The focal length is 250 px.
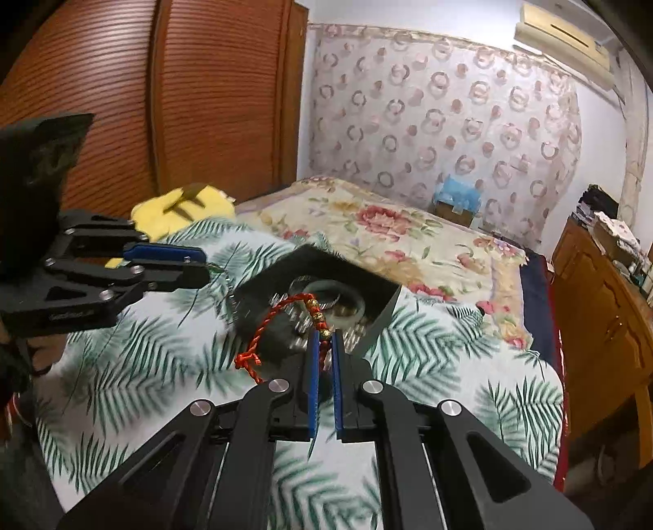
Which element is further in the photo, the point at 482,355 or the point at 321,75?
the point at 321,75

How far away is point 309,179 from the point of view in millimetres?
1437

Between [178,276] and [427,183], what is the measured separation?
2.075 m

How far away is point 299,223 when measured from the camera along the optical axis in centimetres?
104.7

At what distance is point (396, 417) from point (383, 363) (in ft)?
0.615

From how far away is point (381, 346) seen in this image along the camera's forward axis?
0.257 metres

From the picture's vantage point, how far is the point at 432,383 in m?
0.221

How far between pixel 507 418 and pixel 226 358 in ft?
0.993

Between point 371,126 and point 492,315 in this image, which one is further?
point 371,126

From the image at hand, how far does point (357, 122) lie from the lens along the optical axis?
183.4 cm

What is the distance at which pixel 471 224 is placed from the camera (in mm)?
1695

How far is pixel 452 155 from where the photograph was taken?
5.304 ft

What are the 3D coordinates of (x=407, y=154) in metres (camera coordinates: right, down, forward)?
(0.667, -0.972, 1.789)

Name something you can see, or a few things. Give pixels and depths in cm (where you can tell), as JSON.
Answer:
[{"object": "wooden wardrobe", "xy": [183, 102], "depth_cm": 67.5}, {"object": "red braided cord bracelet", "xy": [282, 314]}]

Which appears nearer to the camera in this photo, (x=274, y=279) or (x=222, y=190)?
(x=274, y=279)

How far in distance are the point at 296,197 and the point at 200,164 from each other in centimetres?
49.7

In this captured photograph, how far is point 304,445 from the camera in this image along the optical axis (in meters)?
0.172

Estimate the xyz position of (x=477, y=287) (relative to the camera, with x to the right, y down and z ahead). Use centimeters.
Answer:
(56.0, 4.8, 80.7)
